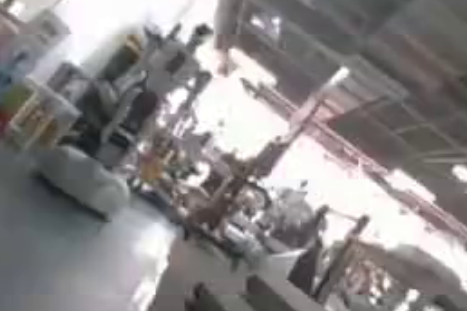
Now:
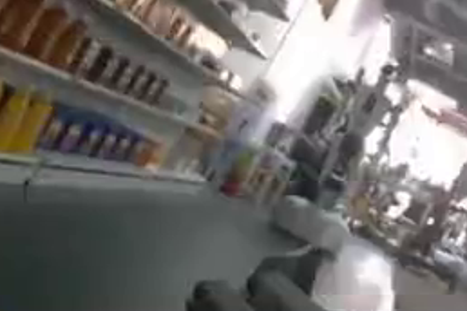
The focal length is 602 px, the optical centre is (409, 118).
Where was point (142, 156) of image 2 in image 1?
out of view
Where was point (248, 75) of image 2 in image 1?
[34, 3]
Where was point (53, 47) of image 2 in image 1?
out of view
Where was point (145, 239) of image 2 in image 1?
out of view
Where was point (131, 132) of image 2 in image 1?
out of view
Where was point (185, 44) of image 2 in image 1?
out of view
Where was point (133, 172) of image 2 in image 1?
out of view
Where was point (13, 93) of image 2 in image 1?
out of view
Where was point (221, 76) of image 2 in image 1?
out of view
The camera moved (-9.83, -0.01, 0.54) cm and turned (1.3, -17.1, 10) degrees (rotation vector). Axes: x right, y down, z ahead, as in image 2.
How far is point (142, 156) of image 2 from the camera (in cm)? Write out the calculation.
Same point in image 1: out of view, so can't triangulate
Depth ≈ 349.6 cm
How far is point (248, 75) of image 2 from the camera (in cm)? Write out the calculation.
Same point in image 1: (34, 3)
Lens distortion: small
With the camera's turn undone = (34, 3) rotated by (-1.3, 17.1, -10) degrees = (239, 74)
Parallax in x = 239 - 248 = -9 px, too small to triangulate
Depth ≈ 484.1 cm
